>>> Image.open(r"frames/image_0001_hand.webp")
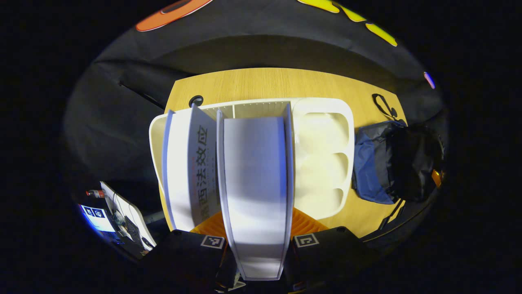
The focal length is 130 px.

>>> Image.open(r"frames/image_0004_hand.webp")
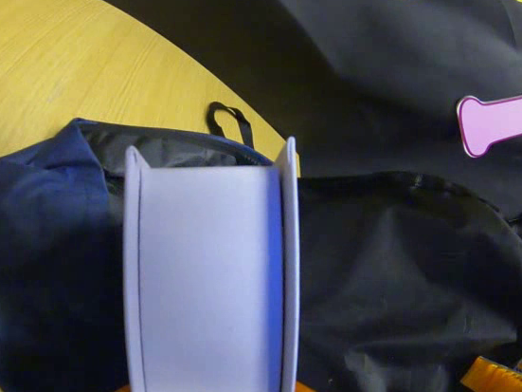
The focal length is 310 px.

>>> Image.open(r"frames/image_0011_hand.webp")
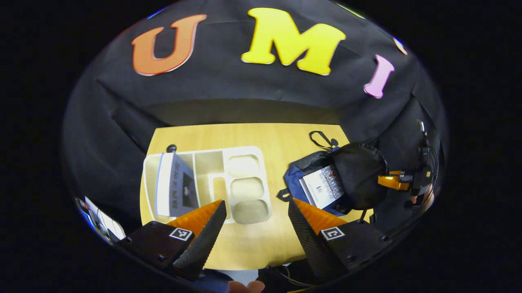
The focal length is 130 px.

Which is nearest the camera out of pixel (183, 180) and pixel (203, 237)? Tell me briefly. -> Pixel (203, 237) sits closer.
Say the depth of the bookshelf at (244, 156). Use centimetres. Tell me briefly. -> The camera is 34.4 cm from the bookshelf at (244, 156).
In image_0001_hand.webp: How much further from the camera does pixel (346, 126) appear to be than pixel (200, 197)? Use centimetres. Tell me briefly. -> Pixel (346, 126) is farther by 6.2 cm.
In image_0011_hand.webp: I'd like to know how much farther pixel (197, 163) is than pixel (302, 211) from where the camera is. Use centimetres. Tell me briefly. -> by 25.9 cm
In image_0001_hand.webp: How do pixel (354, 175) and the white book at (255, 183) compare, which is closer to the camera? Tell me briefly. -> The white book at (255, 183) sits closer.
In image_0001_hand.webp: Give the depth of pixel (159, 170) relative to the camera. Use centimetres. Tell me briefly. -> I'd say 17.3 cm.
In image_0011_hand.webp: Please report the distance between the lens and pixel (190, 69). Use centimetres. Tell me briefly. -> Somewhere near 33.8 cm.
